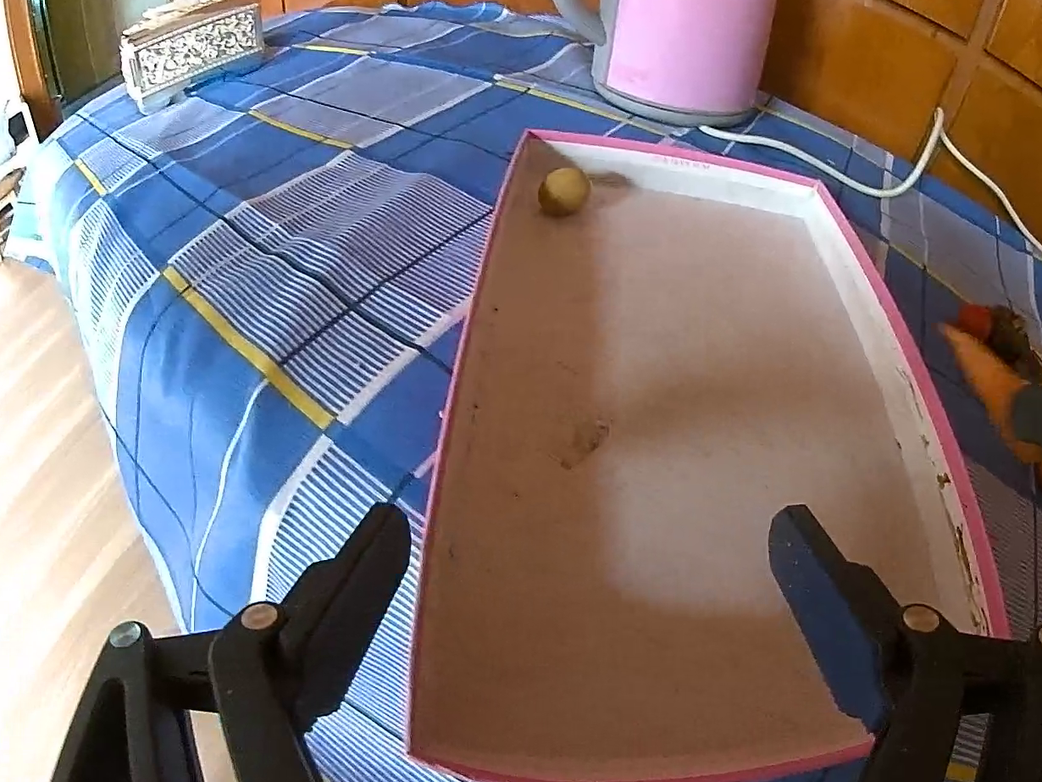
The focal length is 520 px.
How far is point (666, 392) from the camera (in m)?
0.202
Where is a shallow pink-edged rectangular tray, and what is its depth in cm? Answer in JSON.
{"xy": [688, 357], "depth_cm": 21.6}
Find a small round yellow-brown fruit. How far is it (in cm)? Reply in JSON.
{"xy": [566, 188], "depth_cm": 25.5}
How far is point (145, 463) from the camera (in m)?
0.198
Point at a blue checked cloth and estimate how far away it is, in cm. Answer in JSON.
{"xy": [264, 253], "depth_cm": 22.6}
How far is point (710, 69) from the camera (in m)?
0.348
